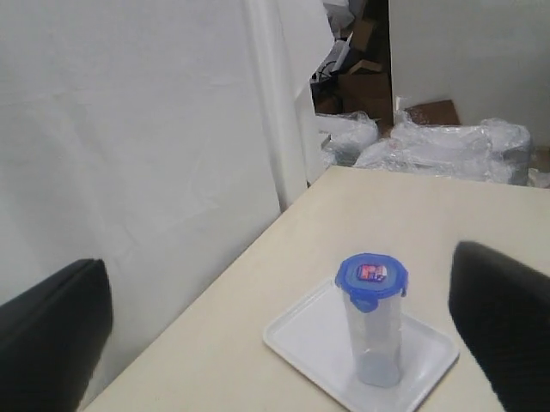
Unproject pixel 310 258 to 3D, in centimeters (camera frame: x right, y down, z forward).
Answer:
(7.7, 15.1, 87.7)

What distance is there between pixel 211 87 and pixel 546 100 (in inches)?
81.81

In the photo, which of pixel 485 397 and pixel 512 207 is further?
pixel 512 207

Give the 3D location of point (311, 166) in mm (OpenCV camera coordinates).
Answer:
(104, -54, 1157)

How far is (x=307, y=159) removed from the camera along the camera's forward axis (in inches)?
44.48

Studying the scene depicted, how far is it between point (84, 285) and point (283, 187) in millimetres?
970

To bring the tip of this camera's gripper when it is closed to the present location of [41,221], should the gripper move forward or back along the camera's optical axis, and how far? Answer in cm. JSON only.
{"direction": "forward", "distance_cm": 45.7}

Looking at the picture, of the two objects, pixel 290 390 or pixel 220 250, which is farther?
pixel 220 250

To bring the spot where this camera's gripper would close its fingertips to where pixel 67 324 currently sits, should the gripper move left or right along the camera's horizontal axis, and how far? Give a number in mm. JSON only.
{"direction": "left", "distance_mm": 49}

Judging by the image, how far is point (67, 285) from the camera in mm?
99

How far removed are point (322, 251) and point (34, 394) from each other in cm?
82.5

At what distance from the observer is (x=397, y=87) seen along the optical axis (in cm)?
271.5

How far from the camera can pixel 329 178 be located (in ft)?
3.898

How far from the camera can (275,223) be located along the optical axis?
102.7cm

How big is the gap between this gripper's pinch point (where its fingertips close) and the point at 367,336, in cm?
48.7

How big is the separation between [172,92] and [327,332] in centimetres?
48.5

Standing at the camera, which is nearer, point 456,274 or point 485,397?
point 456,274

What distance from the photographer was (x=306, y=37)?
960 millimetres

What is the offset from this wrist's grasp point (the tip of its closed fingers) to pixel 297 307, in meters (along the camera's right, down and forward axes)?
(0.041, 0.183, 0.629)

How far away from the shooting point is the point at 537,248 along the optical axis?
79.2 centimetres

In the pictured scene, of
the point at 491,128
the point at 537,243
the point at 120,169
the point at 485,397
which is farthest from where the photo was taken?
the point at 491,128

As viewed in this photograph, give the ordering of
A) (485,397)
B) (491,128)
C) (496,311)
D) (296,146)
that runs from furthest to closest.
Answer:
(491,128) → (296,146) → (485,397) → (496,311)

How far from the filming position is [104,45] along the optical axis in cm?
61.8

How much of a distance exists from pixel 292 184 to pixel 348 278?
0.562 m

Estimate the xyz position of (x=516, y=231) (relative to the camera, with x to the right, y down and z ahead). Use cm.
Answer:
(48.1, 8.9, 84.8)

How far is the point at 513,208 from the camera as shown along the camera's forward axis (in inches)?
36.11

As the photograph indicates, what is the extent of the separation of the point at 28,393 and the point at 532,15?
255.8 centimetres
